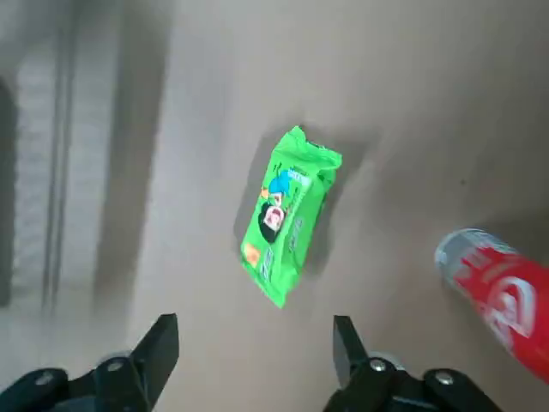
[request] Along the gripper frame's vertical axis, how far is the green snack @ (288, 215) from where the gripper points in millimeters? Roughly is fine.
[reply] 40mm up.
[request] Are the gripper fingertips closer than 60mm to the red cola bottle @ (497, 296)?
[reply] No.
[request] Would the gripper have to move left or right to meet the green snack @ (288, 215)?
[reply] Right.
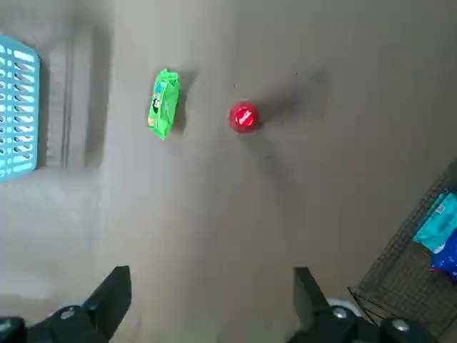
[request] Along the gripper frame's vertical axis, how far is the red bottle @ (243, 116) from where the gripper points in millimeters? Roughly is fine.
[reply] 104mm up.
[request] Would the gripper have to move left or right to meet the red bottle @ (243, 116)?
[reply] Right.
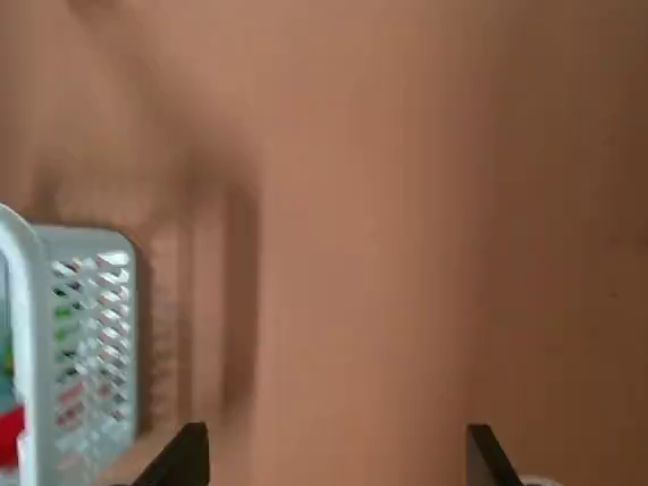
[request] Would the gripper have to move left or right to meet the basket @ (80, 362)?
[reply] Left.
